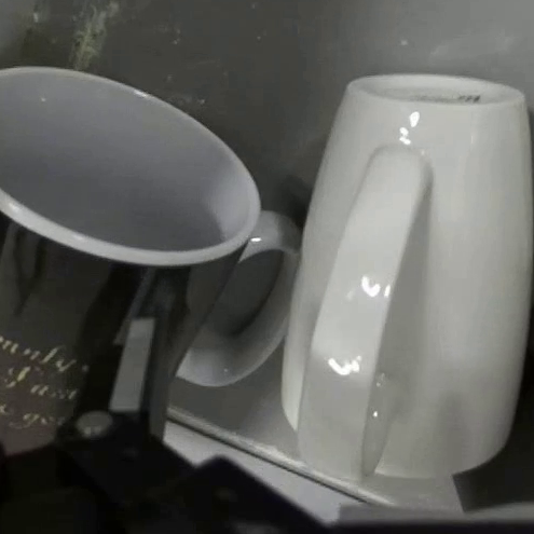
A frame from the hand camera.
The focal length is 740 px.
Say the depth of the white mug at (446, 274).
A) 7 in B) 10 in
A
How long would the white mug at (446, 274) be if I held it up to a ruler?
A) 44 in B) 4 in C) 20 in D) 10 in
B
